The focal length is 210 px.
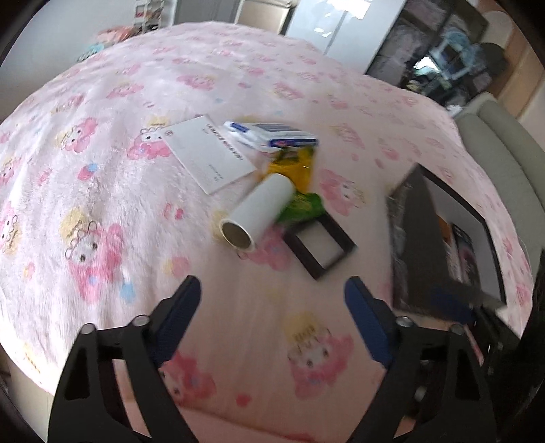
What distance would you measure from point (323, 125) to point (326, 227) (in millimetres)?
267

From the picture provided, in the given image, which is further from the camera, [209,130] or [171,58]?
[171,58]

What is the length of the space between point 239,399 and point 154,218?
8.13 inches

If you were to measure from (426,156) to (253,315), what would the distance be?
75.6cm

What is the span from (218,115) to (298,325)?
1.108ft

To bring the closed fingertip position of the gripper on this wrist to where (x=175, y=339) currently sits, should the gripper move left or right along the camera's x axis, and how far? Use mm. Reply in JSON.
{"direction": "left", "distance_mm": 41}

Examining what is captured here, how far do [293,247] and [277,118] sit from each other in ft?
0.891

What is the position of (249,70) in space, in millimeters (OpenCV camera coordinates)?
(-61, -441, 488)

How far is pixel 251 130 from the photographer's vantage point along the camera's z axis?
27.1cm

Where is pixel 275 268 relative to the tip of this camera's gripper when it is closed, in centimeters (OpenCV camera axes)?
(0.5, 1.6, 9.7)

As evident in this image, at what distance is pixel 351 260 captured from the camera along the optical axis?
26.1cm

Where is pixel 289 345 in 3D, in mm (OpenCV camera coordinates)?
(19, 126, 188)

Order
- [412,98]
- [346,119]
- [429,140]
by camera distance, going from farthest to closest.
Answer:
1. [412,98]
2. [429,140]
3. [346,119]

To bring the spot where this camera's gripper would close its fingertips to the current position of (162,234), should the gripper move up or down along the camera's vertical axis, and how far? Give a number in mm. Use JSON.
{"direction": "up", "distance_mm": 22}

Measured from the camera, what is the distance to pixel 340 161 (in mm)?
364

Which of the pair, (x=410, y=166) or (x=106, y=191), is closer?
(x=106, y=191)

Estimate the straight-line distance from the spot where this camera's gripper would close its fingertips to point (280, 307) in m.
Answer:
0.094

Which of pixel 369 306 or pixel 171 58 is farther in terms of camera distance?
pixel 171 58

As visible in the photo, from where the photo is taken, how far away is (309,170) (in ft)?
0.926

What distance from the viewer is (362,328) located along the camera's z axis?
0.080 meters

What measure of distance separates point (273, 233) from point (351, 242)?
105 millimetres

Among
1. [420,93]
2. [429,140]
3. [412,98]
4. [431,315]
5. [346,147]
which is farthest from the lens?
[420,93]

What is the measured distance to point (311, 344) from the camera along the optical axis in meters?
0.194

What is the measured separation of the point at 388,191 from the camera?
0.381m

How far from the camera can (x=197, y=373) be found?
5.81 inches

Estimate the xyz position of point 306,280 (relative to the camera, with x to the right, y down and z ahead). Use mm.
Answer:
(40, 66, 230)

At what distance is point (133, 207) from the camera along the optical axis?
0.639ft
